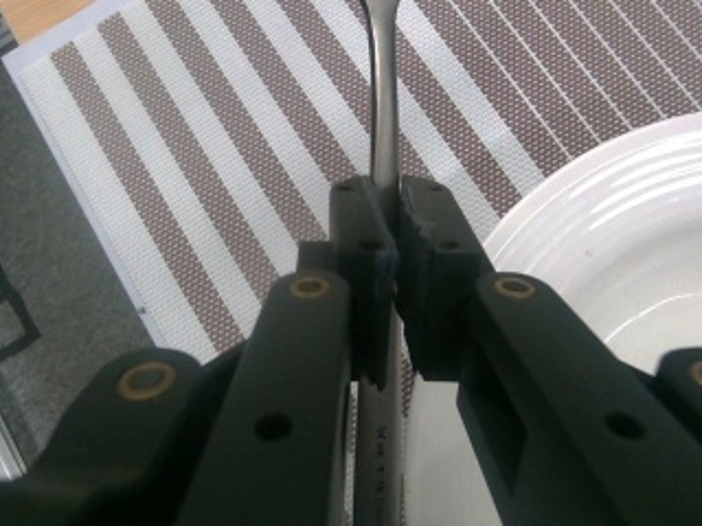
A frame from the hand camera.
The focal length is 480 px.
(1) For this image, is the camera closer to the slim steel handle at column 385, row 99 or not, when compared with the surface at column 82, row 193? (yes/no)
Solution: yes
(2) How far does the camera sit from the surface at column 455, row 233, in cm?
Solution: From the viewpoint of this photo, the surface at column 455, row 233 is 8.8 centimetres away.
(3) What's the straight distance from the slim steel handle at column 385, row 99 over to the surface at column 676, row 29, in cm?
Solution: Going straight from the slim steel handle at column 385, row 99 to the surface at column 676, row 29 covers 14.3 centimetres.
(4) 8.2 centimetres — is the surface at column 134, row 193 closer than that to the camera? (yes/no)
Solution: no
